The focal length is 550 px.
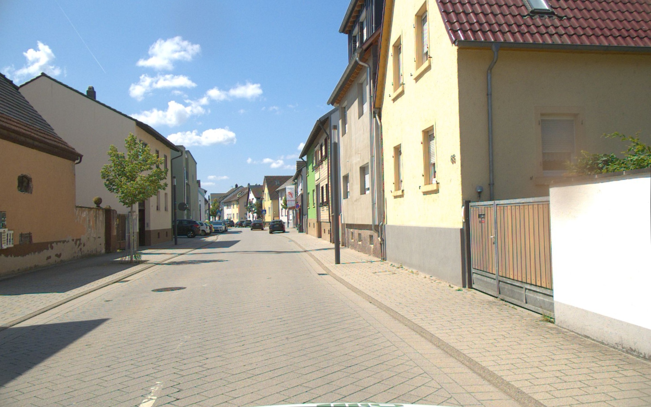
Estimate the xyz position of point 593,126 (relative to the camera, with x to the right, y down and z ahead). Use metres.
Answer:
(5.75, -1.55, 11.99)

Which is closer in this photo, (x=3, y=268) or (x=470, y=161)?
(x=470, y=161)

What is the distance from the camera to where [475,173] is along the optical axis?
37.4 feet

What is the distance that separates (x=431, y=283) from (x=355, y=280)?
86.6 inches

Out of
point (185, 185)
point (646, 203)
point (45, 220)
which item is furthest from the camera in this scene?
point (185, 185)

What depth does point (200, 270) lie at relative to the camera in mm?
17703

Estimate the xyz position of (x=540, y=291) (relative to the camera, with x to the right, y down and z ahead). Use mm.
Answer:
(3147, 1308, 8227)

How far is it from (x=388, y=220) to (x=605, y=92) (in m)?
8.13

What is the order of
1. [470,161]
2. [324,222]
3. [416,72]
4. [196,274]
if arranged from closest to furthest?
[470,161]
[416,72]
[196,274]
[324,222]

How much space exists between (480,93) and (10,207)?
14367mm

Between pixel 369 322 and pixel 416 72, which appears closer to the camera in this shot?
pixel 369 322

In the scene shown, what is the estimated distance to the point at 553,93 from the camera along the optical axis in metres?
11.4

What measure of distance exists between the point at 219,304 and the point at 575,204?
628 centimetres

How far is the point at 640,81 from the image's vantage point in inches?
481

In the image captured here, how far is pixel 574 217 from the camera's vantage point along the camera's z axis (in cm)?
680

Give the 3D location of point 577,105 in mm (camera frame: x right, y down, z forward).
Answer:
(5360, -1963, 11909)

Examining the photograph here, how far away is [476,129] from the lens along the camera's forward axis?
11.4m

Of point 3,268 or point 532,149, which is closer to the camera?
point 532,149

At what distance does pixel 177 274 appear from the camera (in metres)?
16.6

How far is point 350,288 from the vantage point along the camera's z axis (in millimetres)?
12327

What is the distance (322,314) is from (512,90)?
20.8 feet

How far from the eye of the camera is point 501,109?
11.6m

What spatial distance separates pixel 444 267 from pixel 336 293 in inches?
108
